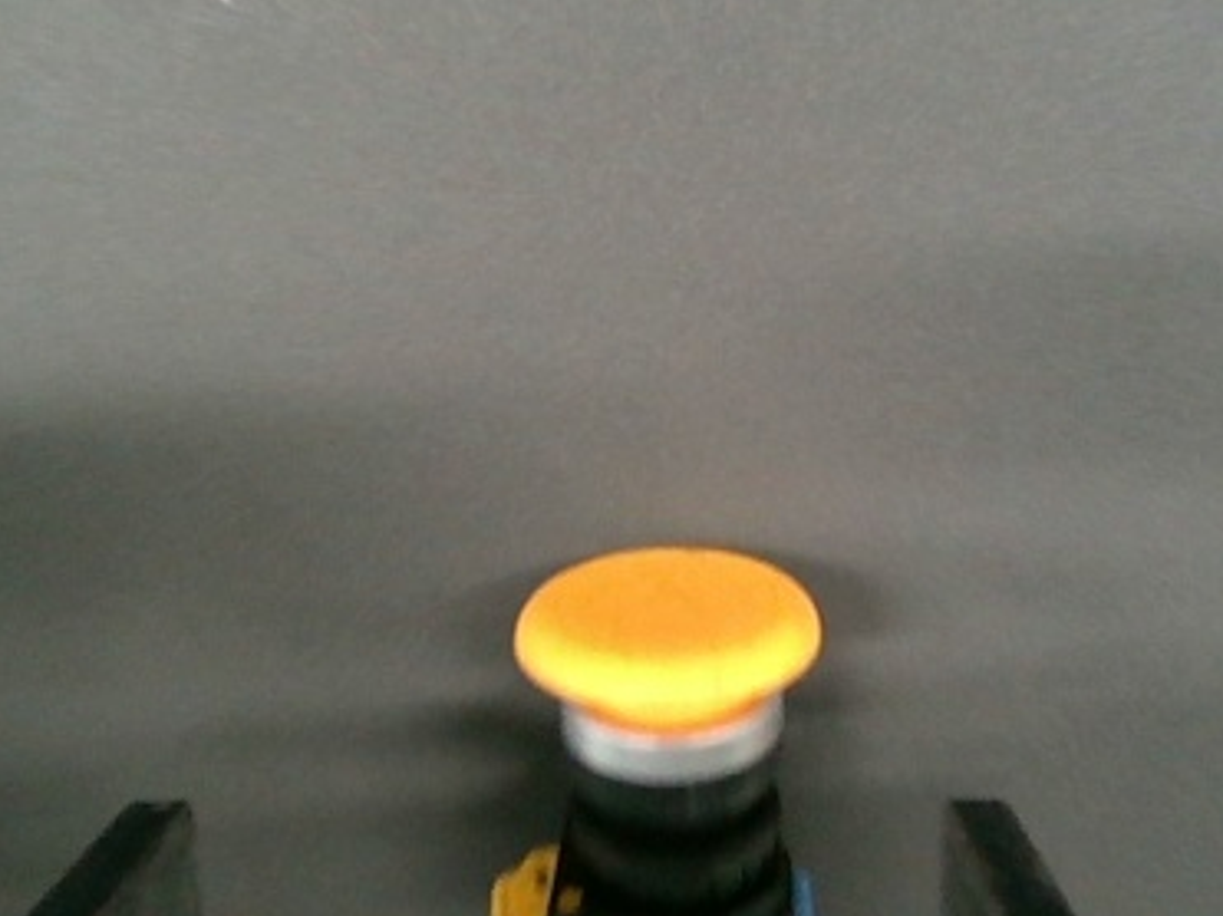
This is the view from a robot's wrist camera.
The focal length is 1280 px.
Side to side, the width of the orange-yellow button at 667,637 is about 4 cm.
